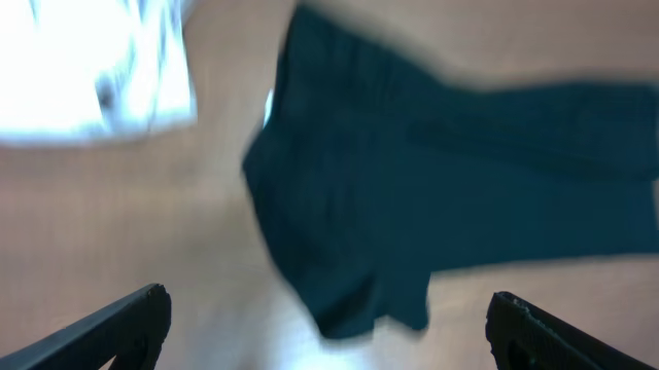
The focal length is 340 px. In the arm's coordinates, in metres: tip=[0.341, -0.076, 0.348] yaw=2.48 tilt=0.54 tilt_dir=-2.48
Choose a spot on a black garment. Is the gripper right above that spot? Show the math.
Black garment: pixel (419, 176)
Spot straight below the gripper: (290, 227)
Gap right in the picture ≈ 0.179 m
Gap up in the picture ≈ 0.074 m
Picture right, in the arm's axes = (cos(yaw), sin(yaw)) = (cos(2.48), sin(2.48)) = (-0.789, 0.614)
Picture up, in the arm's axes = (-sin(yaw), cos(yaw)) = (-0.614, -0.789)
Move = gap right × picture right + gap up × picture up = 0.179 × (-0.789, 0.614) + 0.074 × (-0.614, -0.789) = (-0.187, 0.052) m
New position = tip + move = (0.341, -0.076) + (-0.187, 0.052) = (0.154, -0.024) m
Length of the move = √((-0.187)² + 0.052²) = 0.194 m
Lined up (within 0.02 m)? 0.194 ≥ 0.02, so no
